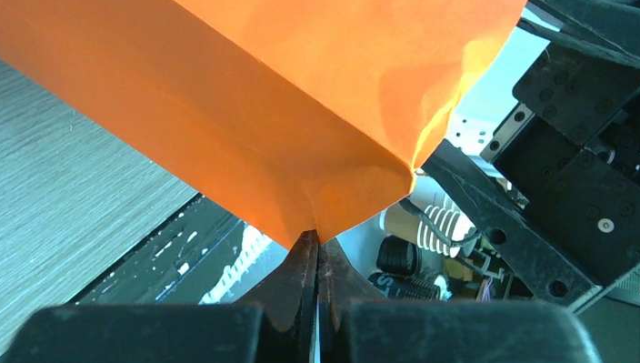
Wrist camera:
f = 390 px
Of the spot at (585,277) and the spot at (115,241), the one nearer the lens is the spot at (585,277).
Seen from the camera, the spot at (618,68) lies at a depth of 0.170 metres.
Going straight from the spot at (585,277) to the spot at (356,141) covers 0.121 metres.
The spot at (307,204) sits 0.136 metres from the camera.
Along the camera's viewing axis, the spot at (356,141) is 0.110 metres out.
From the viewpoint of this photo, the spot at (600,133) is 0.180 metres away.
